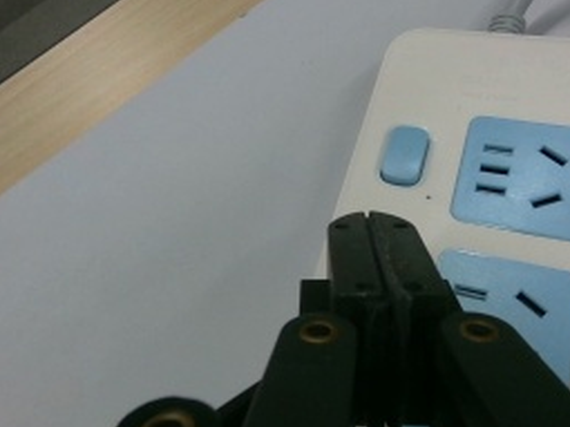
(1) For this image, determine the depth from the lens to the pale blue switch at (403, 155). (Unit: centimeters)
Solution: Its depth is about 13.8 cm.
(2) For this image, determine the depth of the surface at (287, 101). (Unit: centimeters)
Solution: Its depth is about 20.2 cm.
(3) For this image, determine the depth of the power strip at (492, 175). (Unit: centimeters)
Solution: Its depth is about 12.9 cm.
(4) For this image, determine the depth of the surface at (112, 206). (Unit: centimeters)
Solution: Its depth is about 20.3 cm.
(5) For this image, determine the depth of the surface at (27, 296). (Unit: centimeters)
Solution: Its depth is about 19.4 cm.
